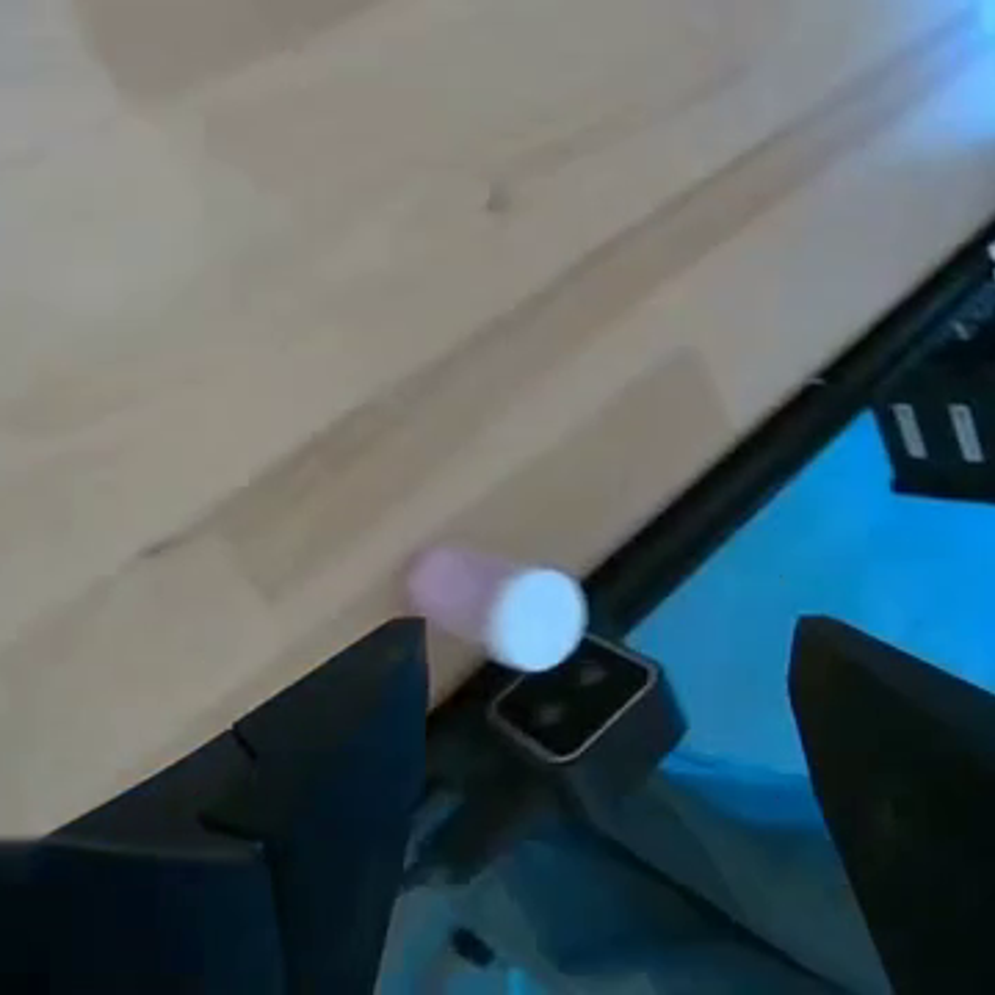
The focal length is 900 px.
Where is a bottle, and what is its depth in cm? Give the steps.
Location: (501, 606)
Edges: (482, 653), (505, 559)
Span in the image = sqrt((505 - 482)**2 + (653 - 559)**2) = 97 px
Physical span ~ 2.5 cm
Depth = focal length * physical span / span in the image = 900 * 2.5 / 97 = 23.2 cm
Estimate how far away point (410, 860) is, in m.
0.265
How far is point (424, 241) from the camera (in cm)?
26.8
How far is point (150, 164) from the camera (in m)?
0.224
